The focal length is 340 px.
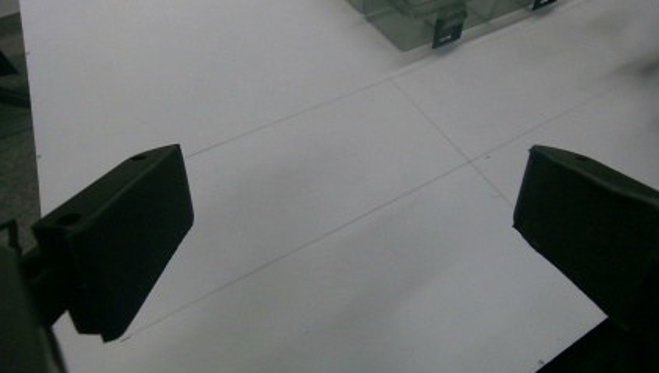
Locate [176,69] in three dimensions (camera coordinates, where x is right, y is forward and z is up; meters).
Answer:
(-0.122, 0.270, 0.093)

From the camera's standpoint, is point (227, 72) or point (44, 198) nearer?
point (44, 198)

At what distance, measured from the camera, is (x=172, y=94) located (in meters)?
0.26

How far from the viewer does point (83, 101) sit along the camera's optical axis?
251 millimetres

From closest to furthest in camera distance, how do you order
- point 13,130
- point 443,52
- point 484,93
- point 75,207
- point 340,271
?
point 75,207 < point 340,271 < point 484,93 < point 443,52 < point 13,130

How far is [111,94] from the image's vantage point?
0.25 meters

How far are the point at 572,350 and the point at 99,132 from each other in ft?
1.01

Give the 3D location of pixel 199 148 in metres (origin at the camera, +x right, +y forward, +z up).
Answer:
(-0.087, 0.228, 0.026)

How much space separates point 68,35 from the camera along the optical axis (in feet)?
0.96

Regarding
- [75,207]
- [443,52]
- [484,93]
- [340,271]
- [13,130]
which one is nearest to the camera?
[75,207]

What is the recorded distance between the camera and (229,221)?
0.20m

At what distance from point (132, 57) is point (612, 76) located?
390mm

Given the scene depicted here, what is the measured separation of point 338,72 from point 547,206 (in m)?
0.22

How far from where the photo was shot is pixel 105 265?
6.2 cm

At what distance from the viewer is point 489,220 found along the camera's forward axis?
0.20 metres

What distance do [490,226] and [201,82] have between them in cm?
23.0

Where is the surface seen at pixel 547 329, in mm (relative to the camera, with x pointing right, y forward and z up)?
(108, 167, -71)

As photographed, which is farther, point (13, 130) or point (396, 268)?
point (13, 130)

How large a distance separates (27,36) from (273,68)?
217 millimetres

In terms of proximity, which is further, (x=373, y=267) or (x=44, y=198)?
(x=44, y=198)

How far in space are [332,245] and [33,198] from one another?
1.18 m

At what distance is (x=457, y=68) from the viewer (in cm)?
27.4

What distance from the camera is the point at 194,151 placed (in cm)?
22.7
